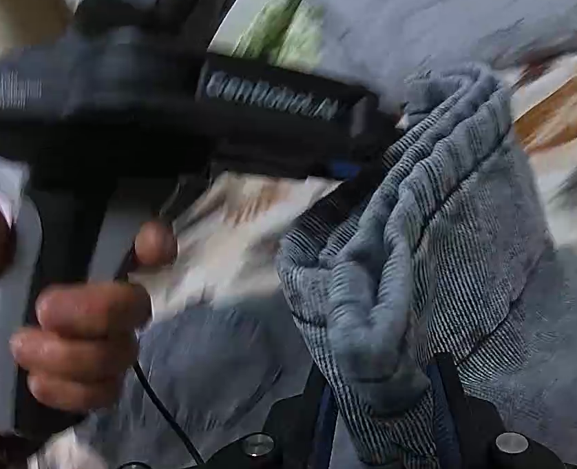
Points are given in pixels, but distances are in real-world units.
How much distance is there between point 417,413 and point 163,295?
565 millimetres

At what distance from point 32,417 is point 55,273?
61 mm

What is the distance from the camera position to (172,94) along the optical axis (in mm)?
100

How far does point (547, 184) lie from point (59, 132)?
322mm

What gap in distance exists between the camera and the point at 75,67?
0.10 m

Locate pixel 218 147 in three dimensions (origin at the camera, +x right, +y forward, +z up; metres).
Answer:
(-0.019, 0.108, 0.022)

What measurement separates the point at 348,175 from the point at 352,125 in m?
0.02

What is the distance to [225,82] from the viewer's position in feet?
0.34

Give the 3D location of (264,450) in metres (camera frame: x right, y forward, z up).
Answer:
(-0.007, 0.079, -0.043)

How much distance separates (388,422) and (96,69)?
12.2 centimetres

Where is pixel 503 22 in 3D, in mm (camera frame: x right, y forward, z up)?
(266, 452, 285)

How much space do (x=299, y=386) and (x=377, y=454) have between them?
17.2 centimetres

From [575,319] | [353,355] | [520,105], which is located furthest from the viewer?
[520,105]

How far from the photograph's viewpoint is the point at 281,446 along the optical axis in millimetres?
81

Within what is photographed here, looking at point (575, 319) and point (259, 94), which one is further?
point (575, 319)

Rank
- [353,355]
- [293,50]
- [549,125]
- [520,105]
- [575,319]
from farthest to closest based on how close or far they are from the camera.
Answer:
[293,50]
[520,105]
[549,125]
[575,319]
[353,355]

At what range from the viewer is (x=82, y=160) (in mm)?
115

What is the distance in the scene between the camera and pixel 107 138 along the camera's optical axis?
0.11 metres

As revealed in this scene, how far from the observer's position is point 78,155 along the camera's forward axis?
0.370 feet

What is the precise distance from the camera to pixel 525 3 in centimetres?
42.7

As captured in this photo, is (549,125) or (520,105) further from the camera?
(520,105)

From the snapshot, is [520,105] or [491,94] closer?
[491,94]

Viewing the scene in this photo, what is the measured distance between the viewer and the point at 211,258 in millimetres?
602
